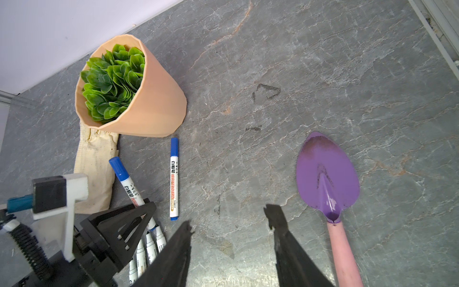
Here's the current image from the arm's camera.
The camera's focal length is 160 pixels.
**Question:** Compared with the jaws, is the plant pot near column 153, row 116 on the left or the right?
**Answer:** Left

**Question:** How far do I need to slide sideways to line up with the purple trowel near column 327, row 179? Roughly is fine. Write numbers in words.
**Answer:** Right five inches

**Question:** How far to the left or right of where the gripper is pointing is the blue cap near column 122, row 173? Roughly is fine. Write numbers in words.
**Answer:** Left six inches

